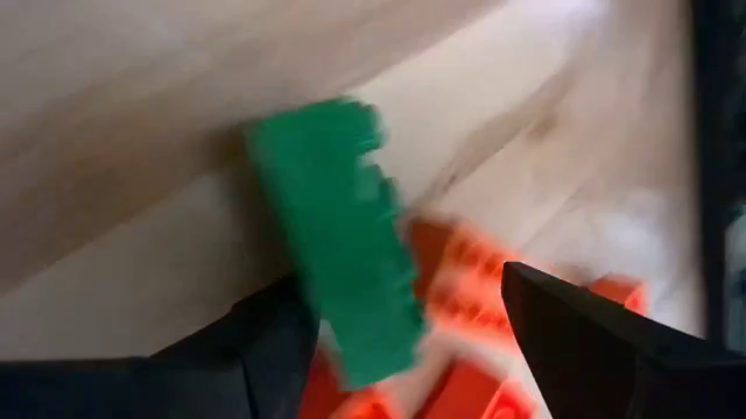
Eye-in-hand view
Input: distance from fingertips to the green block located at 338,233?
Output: I estimate 3.8 cm.
